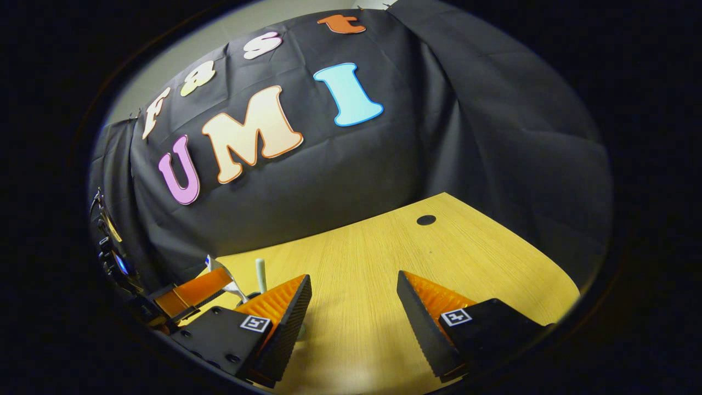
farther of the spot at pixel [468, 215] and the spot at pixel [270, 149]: The spot at pixel [270, 149].
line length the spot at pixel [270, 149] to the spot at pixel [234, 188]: 0.231 m.
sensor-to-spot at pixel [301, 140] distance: 0.558 m.
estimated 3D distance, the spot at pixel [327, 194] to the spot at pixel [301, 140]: 0.235 m.
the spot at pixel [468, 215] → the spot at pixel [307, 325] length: 0.434 m.
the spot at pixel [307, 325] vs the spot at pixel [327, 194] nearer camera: The spot at pixel [307, 325].
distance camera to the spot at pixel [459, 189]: 0.576 m.
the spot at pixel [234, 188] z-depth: 0.580 m.
